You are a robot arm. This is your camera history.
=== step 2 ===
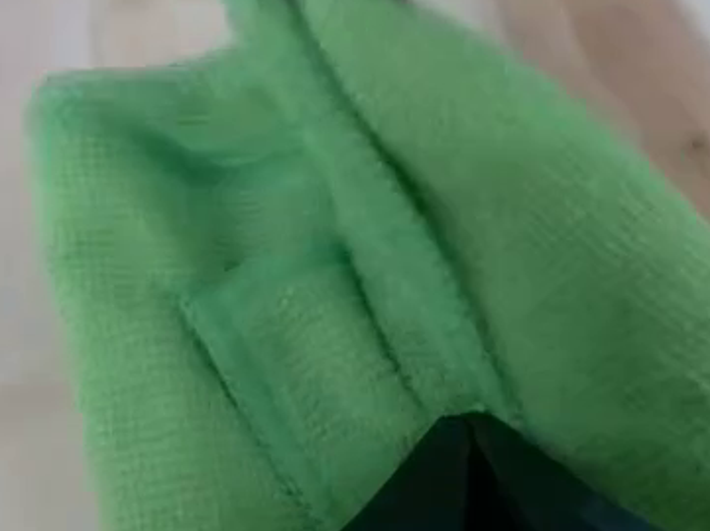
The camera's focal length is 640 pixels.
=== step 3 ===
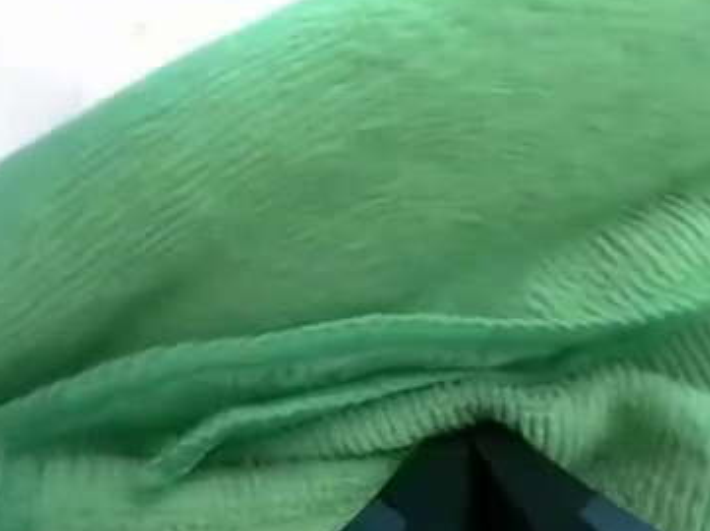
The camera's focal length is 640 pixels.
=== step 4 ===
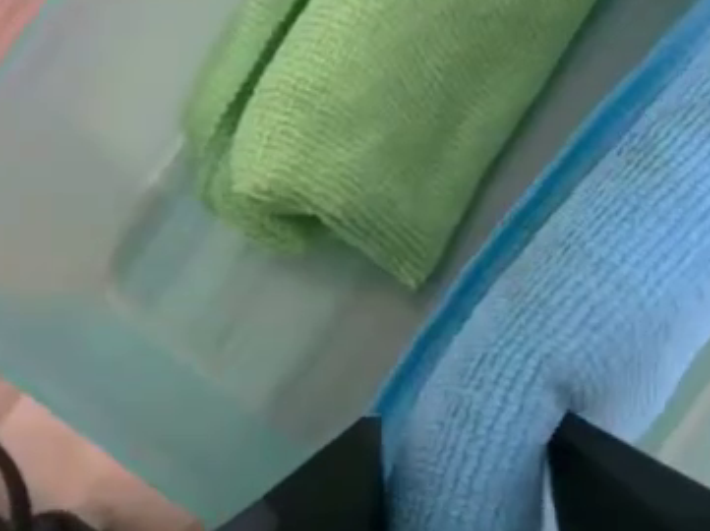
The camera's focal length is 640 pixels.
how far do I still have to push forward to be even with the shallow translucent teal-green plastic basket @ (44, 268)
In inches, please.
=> Something like 3.0 inches.
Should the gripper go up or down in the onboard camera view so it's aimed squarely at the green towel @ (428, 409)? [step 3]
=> Should be up.
